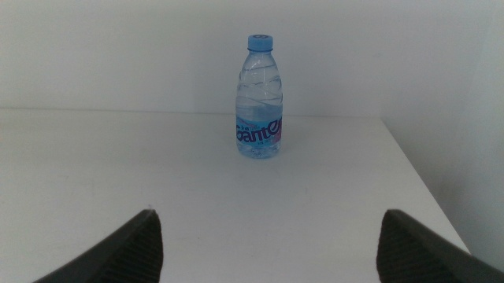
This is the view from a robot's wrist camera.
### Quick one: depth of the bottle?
18.7 inches

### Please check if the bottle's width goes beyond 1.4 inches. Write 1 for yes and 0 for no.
1

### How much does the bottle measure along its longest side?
6.6 inches

